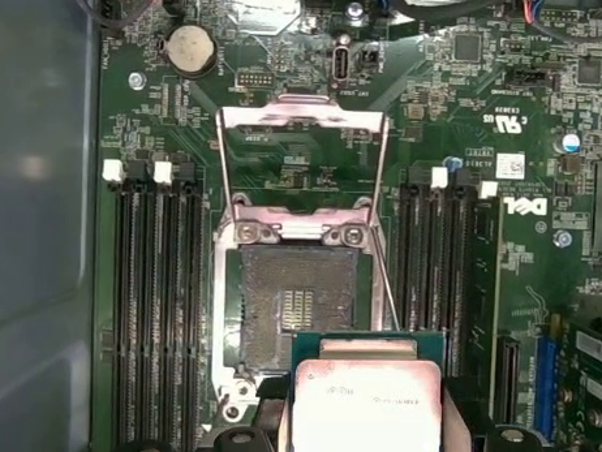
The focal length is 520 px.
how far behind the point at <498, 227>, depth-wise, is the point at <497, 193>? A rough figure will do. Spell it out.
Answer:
Thirty-two millimetres
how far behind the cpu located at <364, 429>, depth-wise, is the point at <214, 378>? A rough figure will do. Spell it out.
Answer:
Ninety-five millimetres
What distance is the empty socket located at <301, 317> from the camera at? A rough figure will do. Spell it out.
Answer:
Two hundred thirty-five millimetres
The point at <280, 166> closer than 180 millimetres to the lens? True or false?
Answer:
False
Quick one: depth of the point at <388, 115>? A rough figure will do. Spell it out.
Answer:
Two hundred thirty millimetres
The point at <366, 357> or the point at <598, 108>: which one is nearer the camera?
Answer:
The point at <366, 357>
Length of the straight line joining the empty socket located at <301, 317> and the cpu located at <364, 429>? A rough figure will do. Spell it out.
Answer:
Ninety-three millimetres
